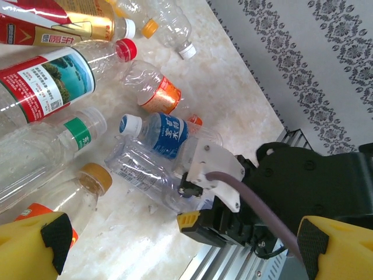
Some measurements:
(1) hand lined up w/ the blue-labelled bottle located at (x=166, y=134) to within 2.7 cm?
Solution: No.
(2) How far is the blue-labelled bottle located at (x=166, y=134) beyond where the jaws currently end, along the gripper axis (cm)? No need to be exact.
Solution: 21 cm.
